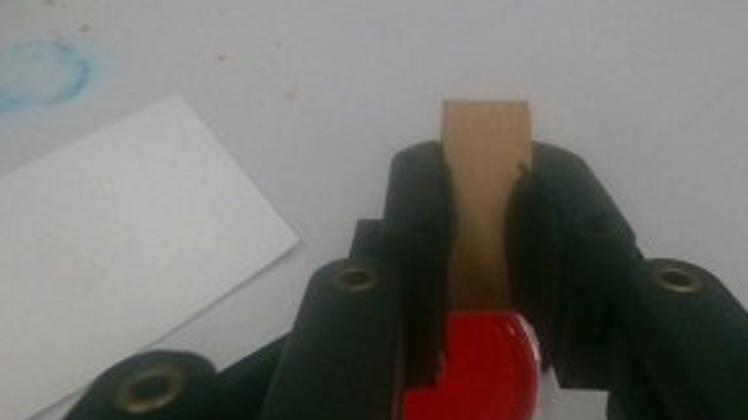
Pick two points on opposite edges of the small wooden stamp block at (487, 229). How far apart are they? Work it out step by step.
Actual size ≈ 3.9 cm
Edge pixels: (487, 103), (487, 309)
Size in pixels = 309 - 103 = 206 px
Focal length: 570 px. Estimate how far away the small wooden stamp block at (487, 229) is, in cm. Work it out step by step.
Depth = focal length · actual size / size in pixels = 570 · 3.9 / 206 = 10.8 cm
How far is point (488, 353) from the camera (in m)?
0.201
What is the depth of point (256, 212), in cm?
23.6
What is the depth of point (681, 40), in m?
0.334
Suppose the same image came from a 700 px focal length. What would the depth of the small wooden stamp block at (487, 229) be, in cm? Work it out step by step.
Depth = focal length · actual size / size in pixels = 700 · 3.9 / 206 = 13.3 cm
